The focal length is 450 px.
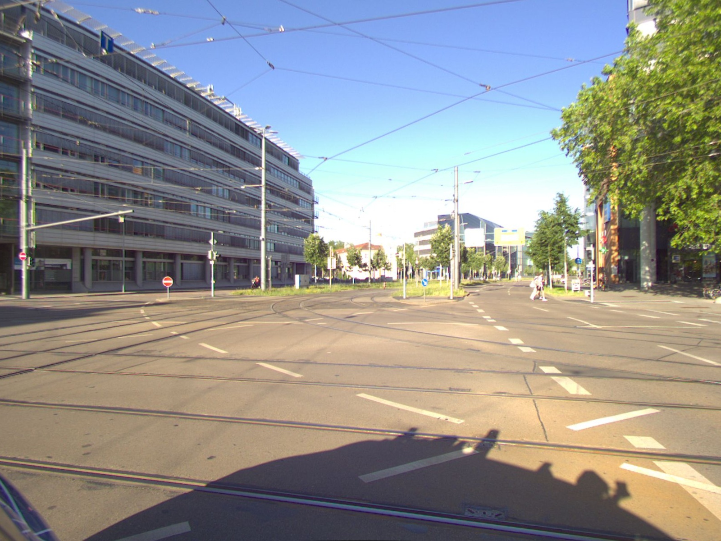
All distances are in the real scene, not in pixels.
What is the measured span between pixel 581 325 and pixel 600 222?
50087 millimetres

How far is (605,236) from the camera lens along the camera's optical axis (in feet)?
168

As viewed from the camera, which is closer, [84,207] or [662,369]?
[662,369]

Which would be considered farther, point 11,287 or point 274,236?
point 274,236

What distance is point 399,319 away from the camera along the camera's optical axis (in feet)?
61.5

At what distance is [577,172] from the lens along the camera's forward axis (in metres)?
30.5

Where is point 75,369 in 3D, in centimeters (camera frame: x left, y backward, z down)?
(515, -818, 175)

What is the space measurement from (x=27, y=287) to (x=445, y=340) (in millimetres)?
37263

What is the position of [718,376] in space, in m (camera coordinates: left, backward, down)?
(-5.88, -7.35, 1.69)

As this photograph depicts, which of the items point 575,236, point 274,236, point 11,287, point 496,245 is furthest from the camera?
point 274,236

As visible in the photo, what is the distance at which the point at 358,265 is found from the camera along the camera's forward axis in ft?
197

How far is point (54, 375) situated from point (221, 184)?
191 feet

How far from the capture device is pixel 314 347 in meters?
10.6

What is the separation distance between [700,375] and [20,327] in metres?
19.8

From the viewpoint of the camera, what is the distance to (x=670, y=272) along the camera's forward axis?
46538 mm

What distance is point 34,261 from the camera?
134 feet

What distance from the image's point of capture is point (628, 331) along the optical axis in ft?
45.4

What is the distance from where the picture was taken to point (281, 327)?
15.6m

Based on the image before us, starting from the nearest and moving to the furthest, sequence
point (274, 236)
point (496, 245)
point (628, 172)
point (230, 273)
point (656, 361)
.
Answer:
1. point (656, 361)
2. point (628, 172)
3. point (496, 245)
4. point (230, 273)
5. point (274, 236)

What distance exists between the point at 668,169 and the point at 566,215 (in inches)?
310

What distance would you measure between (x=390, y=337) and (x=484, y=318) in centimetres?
760

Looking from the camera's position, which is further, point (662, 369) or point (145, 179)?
point (145, 179)

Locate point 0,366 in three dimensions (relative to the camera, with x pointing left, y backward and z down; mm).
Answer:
(6729, -8451, 1749)
